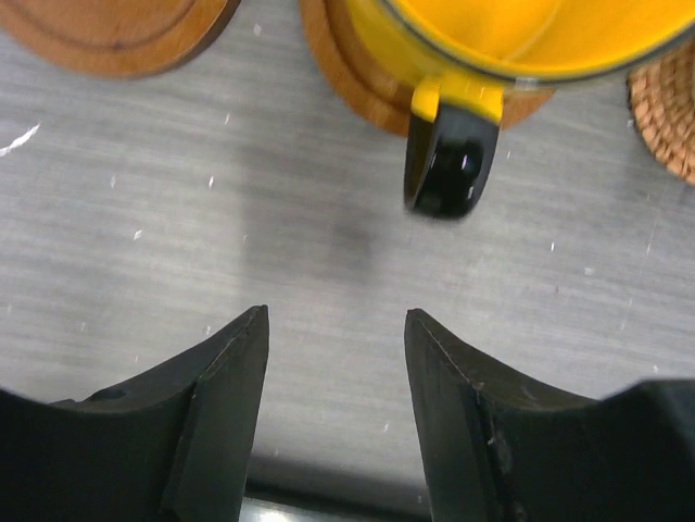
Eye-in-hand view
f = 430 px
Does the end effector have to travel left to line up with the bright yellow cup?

nope

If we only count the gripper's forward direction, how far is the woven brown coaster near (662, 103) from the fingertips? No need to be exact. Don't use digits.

seventy-one millimetres

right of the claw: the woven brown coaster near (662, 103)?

yep

